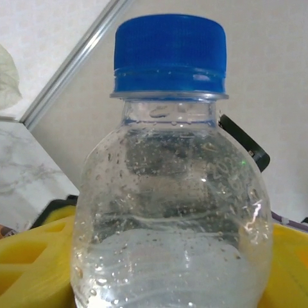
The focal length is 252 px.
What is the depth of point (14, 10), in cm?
58.0
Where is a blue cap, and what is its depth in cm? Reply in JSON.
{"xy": [170, 54], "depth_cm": 7.4}
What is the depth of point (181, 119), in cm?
8.0
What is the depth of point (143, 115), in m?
0.081
